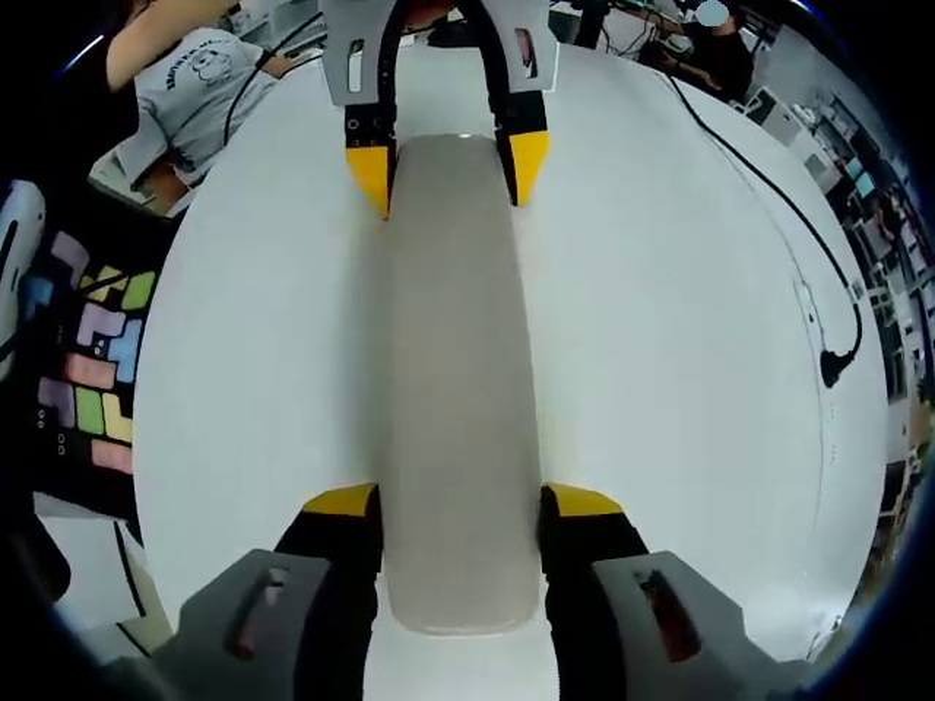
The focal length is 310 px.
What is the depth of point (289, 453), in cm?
12.4
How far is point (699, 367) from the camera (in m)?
0.136
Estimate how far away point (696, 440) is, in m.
0.125
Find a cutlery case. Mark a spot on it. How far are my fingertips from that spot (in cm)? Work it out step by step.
Where the fingertips would meet: at (490, 475), depth ~ 12.8 cm
Cutlery case: at (453, 378), depth ~ 10.3 cm
Ahead = object depth - fingertip depth = 10.3 - 12.8 = -2.5 cm
Right of the fingertips ~ -1.5 cm
Down from the fingertips ~ -4.6 cm
Distance = sqrt(ahead**2 + right**2 + down**2) = sqrt((-2.5)**2 + (-1.5)**2 + (-4.6)**2) = 5.4 cm
